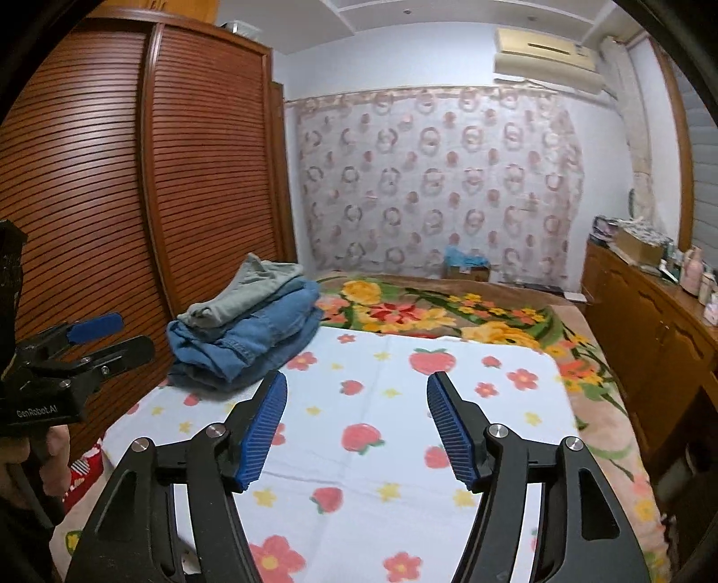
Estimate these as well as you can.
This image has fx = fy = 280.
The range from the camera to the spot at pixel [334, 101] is 1.8 m.
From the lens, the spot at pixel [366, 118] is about 1.7 m away.
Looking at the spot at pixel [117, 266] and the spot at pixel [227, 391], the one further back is the spot at pixel [117, 266].
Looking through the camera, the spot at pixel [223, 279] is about 1.0 m away.
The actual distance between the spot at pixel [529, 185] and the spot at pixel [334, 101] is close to 1.6 m.
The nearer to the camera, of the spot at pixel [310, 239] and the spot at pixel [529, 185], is the spot at pixel [529, 185].
